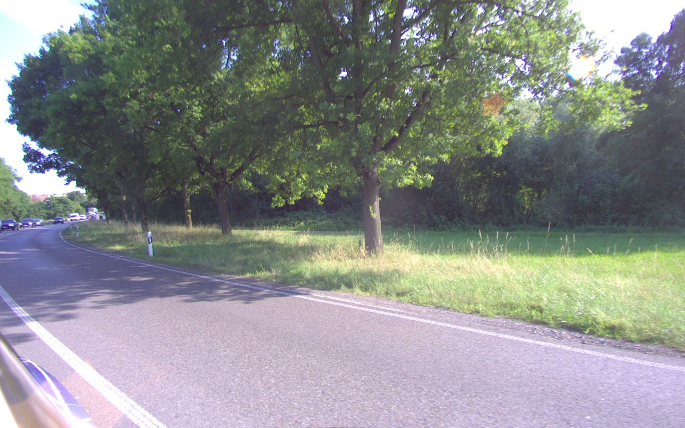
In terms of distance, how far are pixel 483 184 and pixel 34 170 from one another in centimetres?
3243

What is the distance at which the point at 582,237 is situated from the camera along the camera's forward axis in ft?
67.0

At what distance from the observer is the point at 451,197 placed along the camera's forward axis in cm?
2948

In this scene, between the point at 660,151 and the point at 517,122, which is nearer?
the point at 517,122

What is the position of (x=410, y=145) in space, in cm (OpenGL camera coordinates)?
(307, 276, -1502)

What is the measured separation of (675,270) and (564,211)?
51.5ft

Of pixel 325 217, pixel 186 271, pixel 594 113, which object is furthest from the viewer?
pixel 325 217

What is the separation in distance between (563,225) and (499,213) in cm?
450

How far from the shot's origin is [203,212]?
1813 inches

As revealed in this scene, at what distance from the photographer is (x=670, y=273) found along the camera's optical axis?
11091 mm

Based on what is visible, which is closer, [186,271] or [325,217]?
[186,271]

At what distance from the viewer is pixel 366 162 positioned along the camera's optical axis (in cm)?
1008

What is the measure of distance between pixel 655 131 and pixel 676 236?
8652 mm

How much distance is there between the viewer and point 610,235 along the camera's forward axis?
2038cm

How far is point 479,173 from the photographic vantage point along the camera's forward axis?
29777 mm

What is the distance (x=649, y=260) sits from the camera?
13.5 m

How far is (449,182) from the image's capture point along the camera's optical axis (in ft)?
99.3

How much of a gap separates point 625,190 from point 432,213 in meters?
12.8

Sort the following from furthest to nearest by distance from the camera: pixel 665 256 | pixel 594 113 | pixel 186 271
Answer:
1. pixel 665 256
2. pixel 186 271
3. pixel 594 113

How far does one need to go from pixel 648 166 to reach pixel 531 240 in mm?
10695

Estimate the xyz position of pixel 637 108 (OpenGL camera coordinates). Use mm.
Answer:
(7027, 2377, -8331)

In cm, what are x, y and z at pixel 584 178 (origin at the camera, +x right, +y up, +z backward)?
(1834, 245, -2638)

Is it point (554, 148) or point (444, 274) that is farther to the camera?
point (554, 148)
